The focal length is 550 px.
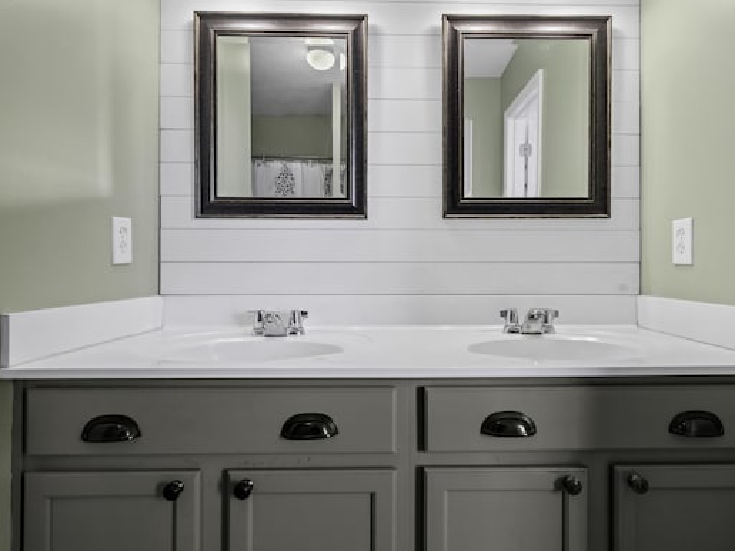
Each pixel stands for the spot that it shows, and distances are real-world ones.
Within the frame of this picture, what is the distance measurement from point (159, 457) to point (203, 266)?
2.20ft

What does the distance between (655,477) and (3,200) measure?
132 centimetres

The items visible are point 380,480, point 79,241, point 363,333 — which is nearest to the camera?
point 380,480

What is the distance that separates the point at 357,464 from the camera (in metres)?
1.07

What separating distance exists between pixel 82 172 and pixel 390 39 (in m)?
0.90

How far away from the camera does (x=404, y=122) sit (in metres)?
1.60

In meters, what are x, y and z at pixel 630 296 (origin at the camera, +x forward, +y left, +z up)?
(1.59, -0.78, -0.06)

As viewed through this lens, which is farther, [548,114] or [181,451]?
[548,114]

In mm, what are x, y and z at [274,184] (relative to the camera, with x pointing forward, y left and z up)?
(1607, 267, 263)

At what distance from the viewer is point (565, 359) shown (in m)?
1.47

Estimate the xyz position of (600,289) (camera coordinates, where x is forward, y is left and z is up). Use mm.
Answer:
(1594, -692, -40)

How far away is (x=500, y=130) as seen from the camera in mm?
1571

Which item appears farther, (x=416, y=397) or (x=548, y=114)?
(x=548, y=114)

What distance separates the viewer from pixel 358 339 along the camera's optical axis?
1.43 m

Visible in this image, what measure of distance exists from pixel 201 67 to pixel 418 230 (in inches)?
30.6

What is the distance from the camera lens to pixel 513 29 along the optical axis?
158 centimetres

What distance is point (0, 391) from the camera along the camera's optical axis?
106 cm

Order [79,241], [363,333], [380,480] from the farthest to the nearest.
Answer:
[363,333] → [79,241] → [380,480]

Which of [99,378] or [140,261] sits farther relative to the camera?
[140,261]

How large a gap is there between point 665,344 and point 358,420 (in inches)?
30.3

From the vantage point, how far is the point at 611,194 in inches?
62.5

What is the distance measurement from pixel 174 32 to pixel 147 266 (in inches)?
26.8

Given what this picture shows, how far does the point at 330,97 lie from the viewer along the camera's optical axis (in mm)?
1598
